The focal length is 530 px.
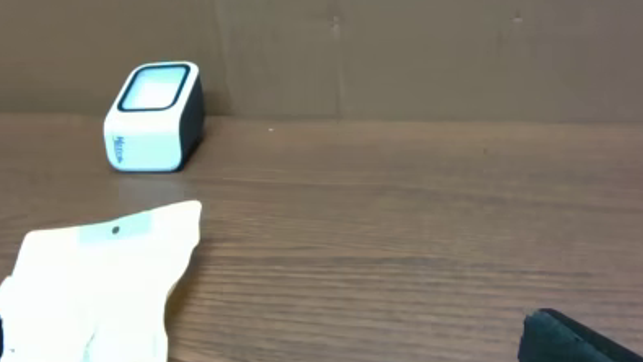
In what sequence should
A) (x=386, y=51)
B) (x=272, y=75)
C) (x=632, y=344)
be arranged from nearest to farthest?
(x=632, y=344)
(x=386, y=51)
(x=272, y=75)

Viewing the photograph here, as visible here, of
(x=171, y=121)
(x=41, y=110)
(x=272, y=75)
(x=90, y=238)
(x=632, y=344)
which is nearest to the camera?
(x=632, y=344)

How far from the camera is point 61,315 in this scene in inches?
13.33

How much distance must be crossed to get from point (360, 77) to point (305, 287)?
315mm

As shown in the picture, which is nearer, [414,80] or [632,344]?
[632,344]

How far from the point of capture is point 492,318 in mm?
352

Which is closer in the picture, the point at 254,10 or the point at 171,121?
the point at 171,121

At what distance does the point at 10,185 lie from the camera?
1.864 feet

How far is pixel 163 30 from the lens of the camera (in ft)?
2.182

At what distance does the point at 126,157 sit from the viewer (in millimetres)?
560

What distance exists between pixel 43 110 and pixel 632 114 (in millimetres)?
806

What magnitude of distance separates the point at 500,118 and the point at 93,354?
1.576 ft

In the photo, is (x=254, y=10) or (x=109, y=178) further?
(x=254, y=10)

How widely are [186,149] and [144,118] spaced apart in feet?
0.187

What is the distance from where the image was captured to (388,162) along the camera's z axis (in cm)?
54.6

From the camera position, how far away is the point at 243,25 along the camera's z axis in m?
0.631

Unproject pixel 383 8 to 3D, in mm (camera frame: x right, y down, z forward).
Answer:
(67, -190, 579)

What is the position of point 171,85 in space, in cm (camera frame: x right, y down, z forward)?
(-17.0, -10.7, 57.8)

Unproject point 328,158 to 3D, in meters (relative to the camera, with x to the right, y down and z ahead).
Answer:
(0.006, -0.024, 0.561)

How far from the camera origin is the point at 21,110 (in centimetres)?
82.3

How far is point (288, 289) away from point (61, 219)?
256mm

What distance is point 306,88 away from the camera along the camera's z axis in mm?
651

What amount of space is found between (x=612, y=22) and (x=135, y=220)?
0.489 metres
